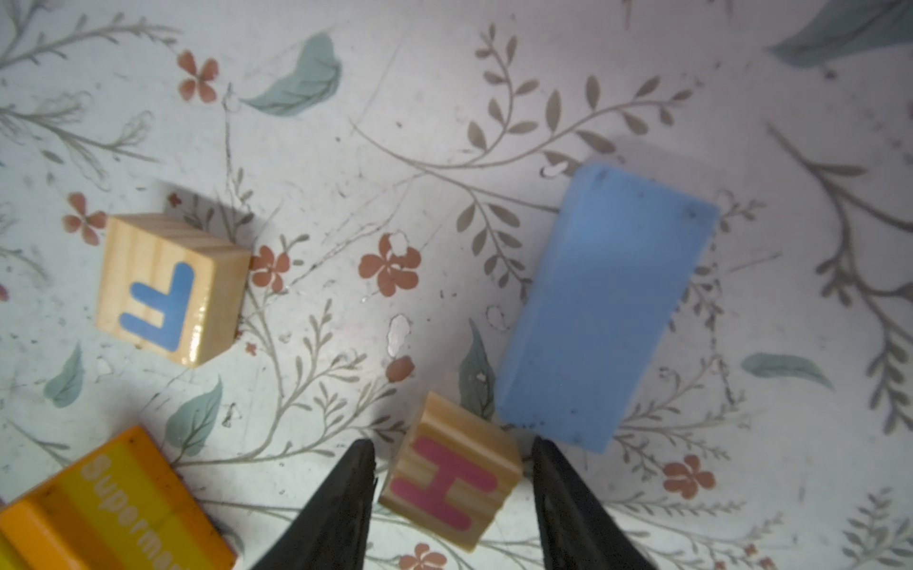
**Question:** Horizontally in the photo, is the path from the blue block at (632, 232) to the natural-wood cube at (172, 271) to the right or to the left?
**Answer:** left

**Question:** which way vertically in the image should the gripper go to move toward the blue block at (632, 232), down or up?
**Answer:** up

